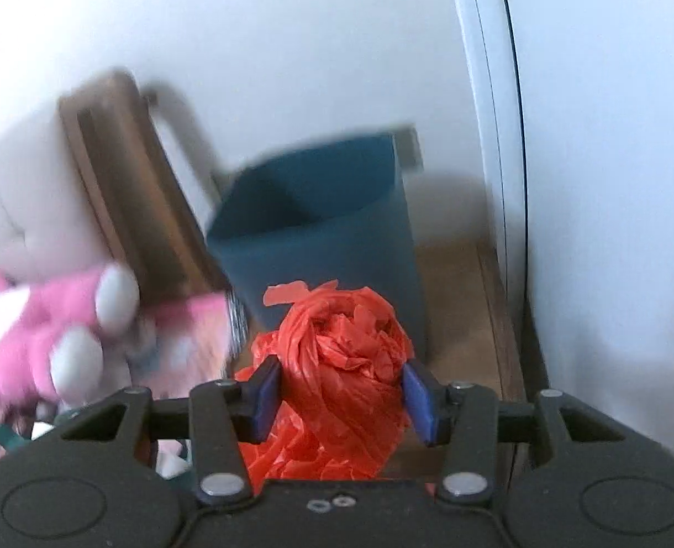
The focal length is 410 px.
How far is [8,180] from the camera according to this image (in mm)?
636

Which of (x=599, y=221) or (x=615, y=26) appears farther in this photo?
(x=599, y=221)

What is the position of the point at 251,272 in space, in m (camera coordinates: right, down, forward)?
(-0.092, -0.001, 0.435)

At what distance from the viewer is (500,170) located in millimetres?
617

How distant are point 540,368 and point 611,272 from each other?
1.360 ft

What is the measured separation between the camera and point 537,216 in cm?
56.3

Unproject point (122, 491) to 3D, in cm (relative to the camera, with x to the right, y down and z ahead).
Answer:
(-3.3, 3.4, 5.0)

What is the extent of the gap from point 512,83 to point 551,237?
0.231 meters

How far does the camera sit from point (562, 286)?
479 mm

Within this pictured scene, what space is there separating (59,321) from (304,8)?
2.106ft

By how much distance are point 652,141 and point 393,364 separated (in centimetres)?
21.4

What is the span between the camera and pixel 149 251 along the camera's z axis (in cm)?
78.4

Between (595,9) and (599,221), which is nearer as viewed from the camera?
(595,9)

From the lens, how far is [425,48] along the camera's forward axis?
1.830 ft

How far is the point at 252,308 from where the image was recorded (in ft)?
1.597

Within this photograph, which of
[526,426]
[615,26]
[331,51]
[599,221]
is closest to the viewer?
[526,426]

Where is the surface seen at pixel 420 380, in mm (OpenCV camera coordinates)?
(23, 30, 111)

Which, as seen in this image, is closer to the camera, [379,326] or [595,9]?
[379,326]

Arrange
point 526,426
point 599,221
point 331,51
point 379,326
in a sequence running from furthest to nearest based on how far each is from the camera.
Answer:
point 331,51
point 599,221
point 379,326
point 526,426

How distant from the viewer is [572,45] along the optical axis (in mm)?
268

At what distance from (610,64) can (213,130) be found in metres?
0.634

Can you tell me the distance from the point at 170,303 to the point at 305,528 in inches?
32.49

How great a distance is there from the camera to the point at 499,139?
57.9cm
